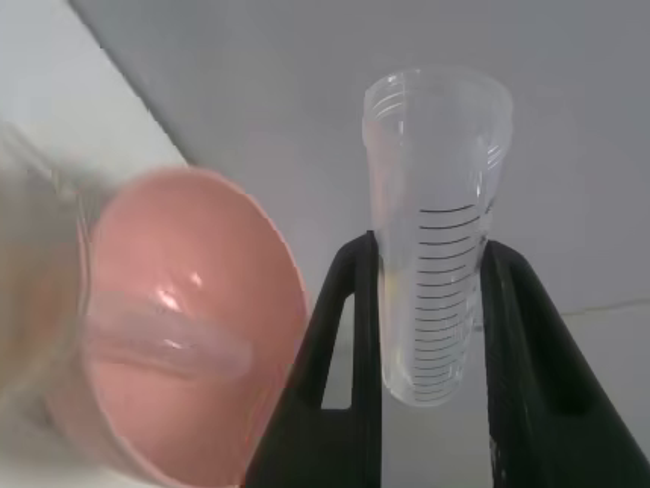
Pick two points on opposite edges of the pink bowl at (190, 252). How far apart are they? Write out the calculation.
Physical size ≈ 14.0 cm
Edges: (142, 479), (228, 181)
Apparent size = √((228 - 142)² + (479 - 181)²) = 310 px
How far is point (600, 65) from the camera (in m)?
0.258
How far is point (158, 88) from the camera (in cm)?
29.7
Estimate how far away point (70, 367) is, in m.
0.167
